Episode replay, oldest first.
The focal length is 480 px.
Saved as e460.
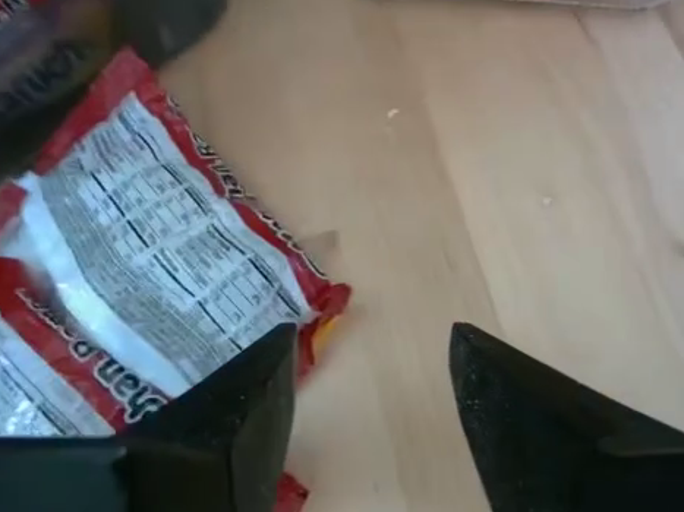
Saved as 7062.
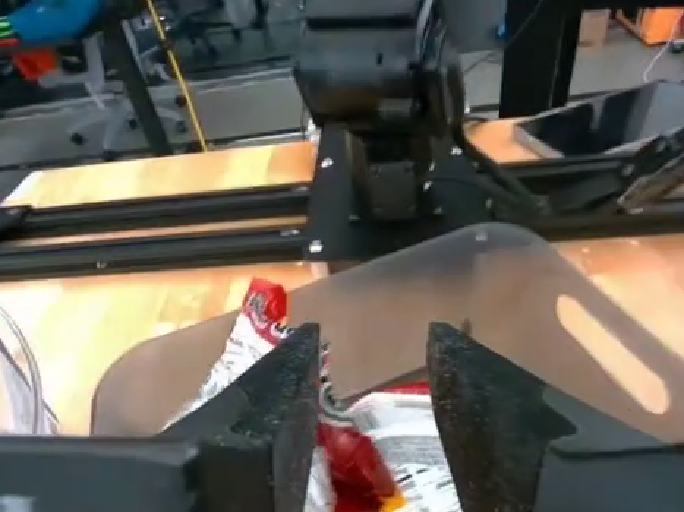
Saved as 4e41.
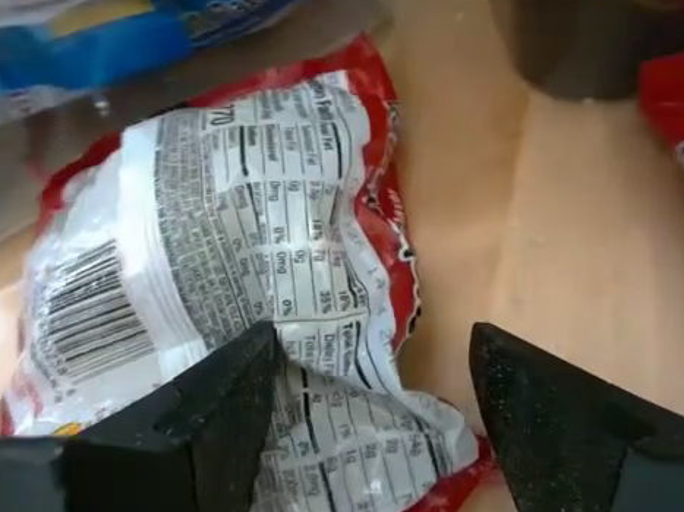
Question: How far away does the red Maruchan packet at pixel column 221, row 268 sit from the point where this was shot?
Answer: 10.4 centimeters

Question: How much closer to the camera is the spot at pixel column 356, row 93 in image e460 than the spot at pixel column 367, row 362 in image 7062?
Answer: 5.8 centimeters

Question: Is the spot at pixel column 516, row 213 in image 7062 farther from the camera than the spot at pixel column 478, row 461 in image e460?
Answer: yes

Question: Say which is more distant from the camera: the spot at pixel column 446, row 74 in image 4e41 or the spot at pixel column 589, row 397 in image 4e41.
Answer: the spot at pixel column 446, row 74 in image 4e41

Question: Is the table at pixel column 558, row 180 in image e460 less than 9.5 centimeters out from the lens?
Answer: no

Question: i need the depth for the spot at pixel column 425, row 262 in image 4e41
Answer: 12.3 centimeters

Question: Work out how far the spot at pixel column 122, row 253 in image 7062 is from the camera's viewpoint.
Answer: 35.5 centimeters

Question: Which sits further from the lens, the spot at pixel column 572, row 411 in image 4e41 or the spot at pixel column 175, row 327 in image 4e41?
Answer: the spot at pixel column 175, row 327 in image 4e41

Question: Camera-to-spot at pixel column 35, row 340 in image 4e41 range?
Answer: 10.7 centimeters

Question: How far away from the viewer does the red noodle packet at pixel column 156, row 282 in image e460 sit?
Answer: 15.3 centimeters

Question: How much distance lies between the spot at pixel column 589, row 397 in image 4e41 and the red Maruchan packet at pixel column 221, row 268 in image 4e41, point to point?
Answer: 7.4 centimeters

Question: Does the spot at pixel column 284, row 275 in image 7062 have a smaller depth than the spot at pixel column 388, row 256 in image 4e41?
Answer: no

